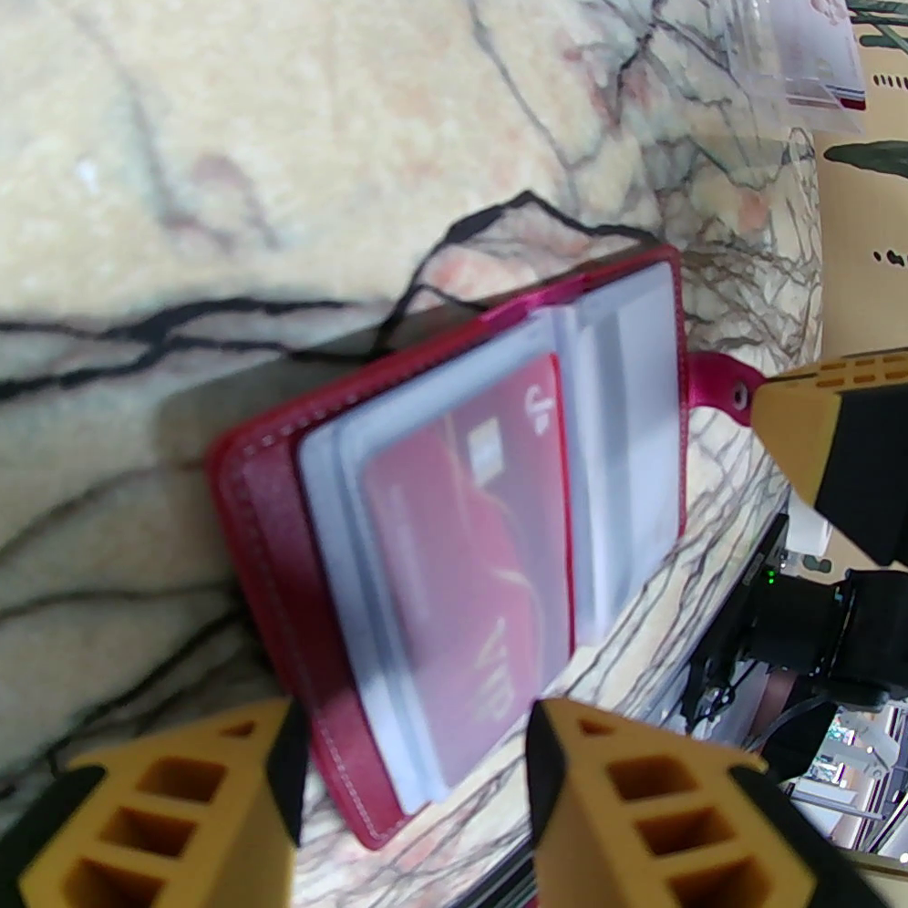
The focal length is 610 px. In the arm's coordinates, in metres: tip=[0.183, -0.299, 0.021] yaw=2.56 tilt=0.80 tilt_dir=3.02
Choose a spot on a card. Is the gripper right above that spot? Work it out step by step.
Card: at (473, 559)
Going straight down, the gripper lands at: (358, 686)
Error right in the image ≈ 0.025 m
Error up in the image ≈ 0.018 m
Image right, in the arm's axes = (cos(yaw), sin(yaw)) = (cos(2.56), sin(2.56)) = (-0.836, 0.549)
Image up, in the arm's axes = (-sin(yaw), cos(yaw)) = (-0.549, -0.836)
Move = error right × image right + error up × image up = 0.025 × (-0.836, 0.549) + 0.018 × (-0.549, -0.836) = (-0.031, -0.001) m
Goal = tip + move = (0.183, -0.299) + (-0.031, -0.001) = (0.152, -0.300) m
Length of the move = √((-0.031)² + (-0.001)²) = 0.031 m
Lined up (within 0.02 m)? 0.031 ≥ 0.02, so no
